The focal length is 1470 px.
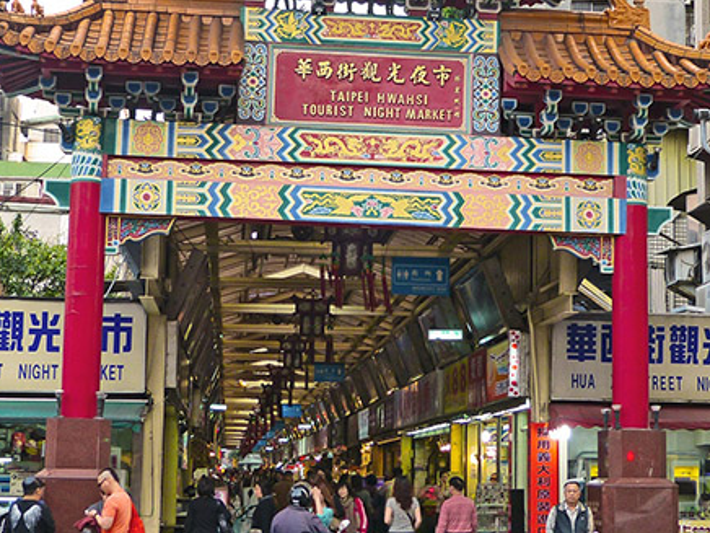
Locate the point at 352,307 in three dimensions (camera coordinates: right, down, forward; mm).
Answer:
(-50, 850, 30806)

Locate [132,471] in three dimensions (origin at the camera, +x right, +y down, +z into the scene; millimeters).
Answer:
(-3222, 2976, 21504)

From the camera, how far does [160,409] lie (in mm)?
21136

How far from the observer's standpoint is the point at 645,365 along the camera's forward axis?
726 inches

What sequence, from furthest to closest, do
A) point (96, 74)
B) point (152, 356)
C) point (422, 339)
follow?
1. point (422, 339)
2. point (152, 356)
3. point (96, 74)

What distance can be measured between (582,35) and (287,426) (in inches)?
1938

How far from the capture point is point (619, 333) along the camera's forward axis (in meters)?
18.4

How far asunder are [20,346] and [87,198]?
4.02 meters

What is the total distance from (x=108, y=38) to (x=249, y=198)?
8.58 ft

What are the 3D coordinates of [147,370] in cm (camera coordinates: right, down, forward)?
(-297, 149, 2117)

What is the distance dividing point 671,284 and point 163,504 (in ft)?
35.1

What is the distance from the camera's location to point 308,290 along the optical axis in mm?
30074

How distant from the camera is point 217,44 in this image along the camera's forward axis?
18438 millimetres

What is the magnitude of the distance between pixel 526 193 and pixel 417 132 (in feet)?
5.15

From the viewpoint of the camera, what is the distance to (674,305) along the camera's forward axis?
3269 cm

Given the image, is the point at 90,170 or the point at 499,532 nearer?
the point at 90,170

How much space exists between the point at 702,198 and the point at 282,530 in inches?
645

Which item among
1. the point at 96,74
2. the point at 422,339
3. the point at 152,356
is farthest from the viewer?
the point at 422,339

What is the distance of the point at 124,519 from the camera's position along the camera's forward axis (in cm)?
1623

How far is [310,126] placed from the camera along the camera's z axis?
18.4 m

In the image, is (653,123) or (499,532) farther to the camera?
(499,532)

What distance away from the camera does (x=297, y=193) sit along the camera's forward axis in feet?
59.5

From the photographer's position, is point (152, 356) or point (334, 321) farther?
point (334, 321)
